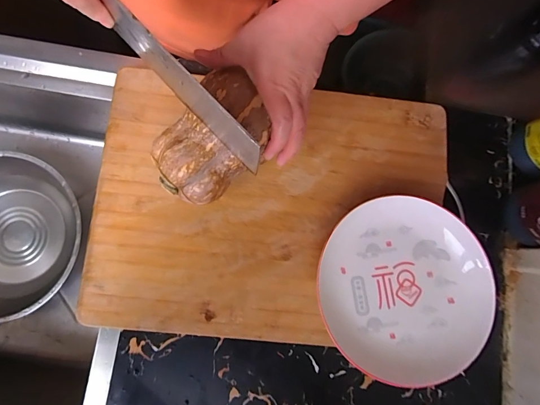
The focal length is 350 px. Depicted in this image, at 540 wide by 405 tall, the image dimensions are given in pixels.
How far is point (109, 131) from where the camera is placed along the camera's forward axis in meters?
0.405

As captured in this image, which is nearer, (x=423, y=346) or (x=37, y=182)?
(x=423, y=346)

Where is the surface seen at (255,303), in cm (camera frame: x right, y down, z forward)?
(-1.9, 11.7, 40.7)

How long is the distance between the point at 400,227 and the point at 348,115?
0.157m

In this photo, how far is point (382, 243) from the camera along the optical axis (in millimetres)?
430

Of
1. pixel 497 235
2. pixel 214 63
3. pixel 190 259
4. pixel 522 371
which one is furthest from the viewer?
pixel 497 235

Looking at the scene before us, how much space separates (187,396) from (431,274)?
31.7 cm

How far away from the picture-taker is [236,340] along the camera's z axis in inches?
16.38

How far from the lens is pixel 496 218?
19.28 inches

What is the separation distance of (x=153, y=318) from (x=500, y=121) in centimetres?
52.6

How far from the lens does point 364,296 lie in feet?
1.369

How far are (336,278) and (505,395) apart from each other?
0.835ft

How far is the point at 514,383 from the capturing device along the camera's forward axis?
17.55 inches

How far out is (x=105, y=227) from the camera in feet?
1.273

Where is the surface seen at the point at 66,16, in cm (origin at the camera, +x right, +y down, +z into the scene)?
(-44.6, -40.8, 70.7)

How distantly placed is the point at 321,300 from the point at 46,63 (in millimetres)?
469

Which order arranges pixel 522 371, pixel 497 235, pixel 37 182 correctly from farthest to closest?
pixel 37 182
pixel 497 235
pixel 522 371

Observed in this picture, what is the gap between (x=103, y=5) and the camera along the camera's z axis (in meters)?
0.249

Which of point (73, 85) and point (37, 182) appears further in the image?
point (37, 182)

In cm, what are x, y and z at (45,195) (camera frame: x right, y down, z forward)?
(-41.3, -1.3, 59.8)

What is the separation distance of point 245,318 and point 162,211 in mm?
156

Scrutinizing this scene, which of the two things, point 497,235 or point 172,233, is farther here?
point 497,235

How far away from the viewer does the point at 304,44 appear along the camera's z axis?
0.979ft
